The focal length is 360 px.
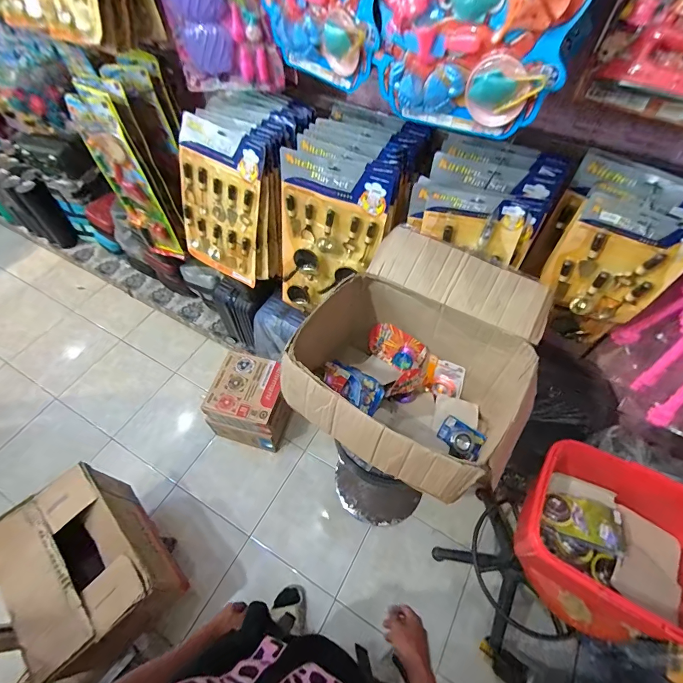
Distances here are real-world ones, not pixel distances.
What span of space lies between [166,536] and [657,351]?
1795 millimetres

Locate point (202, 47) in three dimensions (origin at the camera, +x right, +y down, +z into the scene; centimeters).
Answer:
(-32.1, -68.0, 84.5)

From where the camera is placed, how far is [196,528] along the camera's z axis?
1535mm

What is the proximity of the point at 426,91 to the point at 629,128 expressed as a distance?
0.544m

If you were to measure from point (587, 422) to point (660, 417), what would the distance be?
388 mm

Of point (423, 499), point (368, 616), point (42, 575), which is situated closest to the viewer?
point (42, 575)

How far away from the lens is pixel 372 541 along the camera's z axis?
1.467m

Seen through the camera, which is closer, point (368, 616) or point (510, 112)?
point (510, 112)

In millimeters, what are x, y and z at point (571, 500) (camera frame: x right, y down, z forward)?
(570, 395, 895)

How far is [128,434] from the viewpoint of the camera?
5.811 ft

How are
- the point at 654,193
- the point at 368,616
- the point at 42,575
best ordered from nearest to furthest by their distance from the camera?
the point at 654,193 → the point at 42,575 → the point at 368,616

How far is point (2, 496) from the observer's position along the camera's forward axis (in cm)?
159.1

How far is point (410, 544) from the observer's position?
4.744 feet

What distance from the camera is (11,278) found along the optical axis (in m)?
2.199

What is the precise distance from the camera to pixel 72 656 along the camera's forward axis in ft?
2.960

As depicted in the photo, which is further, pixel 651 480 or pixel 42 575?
pixel 42 575

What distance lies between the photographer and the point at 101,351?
201.0cm

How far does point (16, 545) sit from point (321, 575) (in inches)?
38.70

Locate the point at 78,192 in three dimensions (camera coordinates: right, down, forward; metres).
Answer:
(-1.492, -0.846, 2.080)

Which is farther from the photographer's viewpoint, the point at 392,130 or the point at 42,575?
the point at 42,575

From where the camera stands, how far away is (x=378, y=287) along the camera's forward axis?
3.066 ft

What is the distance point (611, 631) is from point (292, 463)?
1182 mm

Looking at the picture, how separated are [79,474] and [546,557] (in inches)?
51.55
